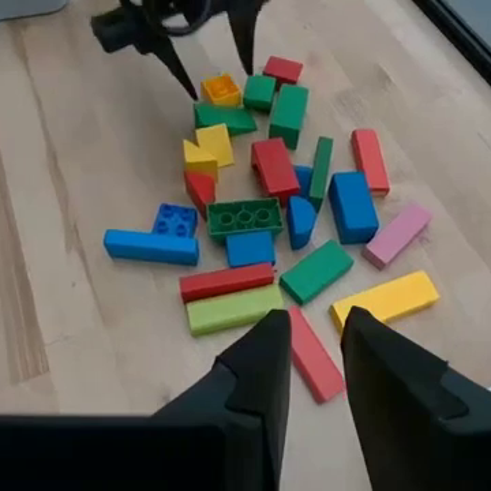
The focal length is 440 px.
Question: How far from the pink bar at pixel x=400, y=232 is the long green block at pixel x=291, y=104?
a) 33.5 centimetres
b) 8.6 centimetres
c) 4.4 centimetres
d) 17.0 centimetres
Answer: d)

Question: How long is the stray blue block at pixel x=351, y=199, measured along its longest visible side?
a) 26.6 centimetres
b) 6.6 centimetres
c) 3.3 centimetres
d) 13.3 centimetres
Answer: b)

Question: Is the width of the stray blue block at pixel x=351, y=199 above 2 centimetres?
a) No
b) Yes
Answer: b)

Question: Tell me the width of the long green block at pixel x=291, y=104 in the real world.
a) 13.3 centimetres
b) 6.6 centimetres
c) 3.2 centimetres
Answer: c)

